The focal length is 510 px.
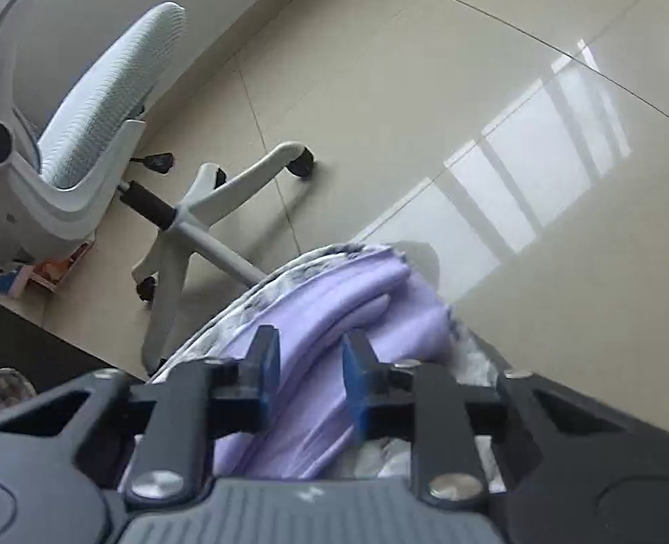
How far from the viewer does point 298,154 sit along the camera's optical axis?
1.01 m

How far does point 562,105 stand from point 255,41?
137.4 cm

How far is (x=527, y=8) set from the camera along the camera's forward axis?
865 millimetres

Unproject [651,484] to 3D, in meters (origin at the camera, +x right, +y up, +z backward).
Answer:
(0.042, -0.029, -0.054)

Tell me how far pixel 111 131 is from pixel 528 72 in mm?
684

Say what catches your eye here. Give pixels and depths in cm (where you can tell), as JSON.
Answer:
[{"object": "white office chair", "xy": [44, 145]}, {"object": "glossy tiled floor", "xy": [543, 49], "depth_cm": 78.7}]

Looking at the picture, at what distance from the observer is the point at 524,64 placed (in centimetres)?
80.0

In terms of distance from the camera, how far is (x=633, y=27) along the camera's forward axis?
0.67 meters

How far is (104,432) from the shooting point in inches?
2.83

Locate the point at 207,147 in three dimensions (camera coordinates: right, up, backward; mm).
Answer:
(-395, 382, -1516)

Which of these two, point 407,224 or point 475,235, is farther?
point 407,224

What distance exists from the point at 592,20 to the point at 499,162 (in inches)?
13.17

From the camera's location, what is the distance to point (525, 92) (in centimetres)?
77.1

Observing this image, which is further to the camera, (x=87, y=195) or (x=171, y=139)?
(x=171, y=139)

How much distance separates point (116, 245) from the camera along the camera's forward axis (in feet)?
5.36

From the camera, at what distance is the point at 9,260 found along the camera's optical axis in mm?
681

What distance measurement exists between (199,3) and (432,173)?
1369mm
